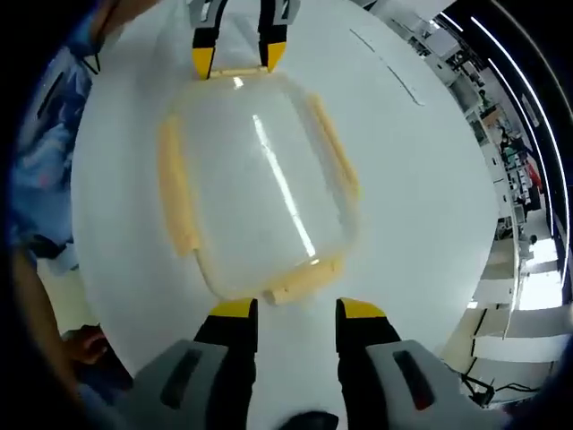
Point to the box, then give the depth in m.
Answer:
(260,170), 0.148 m

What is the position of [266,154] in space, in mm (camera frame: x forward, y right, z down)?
(152, -26, -53)

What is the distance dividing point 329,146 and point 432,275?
217 millimetres

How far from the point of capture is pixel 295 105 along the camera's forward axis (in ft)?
0.57

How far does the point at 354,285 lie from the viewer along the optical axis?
0.16 m

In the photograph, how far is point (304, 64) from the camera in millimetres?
195

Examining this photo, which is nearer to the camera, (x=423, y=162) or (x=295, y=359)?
(x=295, y=359)

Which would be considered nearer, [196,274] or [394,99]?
[196,274]

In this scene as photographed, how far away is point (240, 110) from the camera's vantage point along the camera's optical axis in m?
0.15

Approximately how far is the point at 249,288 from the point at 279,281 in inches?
0.93

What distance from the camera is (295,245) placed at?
5.76 inches

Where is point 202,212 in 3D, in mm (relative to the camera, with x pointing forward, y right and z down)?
(127, -70, -4)

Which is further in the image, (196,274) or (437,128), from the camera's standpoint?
(437,128)

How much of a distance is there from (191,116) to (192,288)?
0.15 metres

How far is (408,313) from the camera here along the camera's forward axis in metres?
0.18

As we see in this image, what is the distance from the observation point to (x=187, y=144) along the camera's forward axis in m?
0.13

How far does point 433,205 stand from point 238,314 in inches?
11.04

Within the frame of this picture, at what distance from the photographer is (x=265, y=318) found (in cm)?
12.8
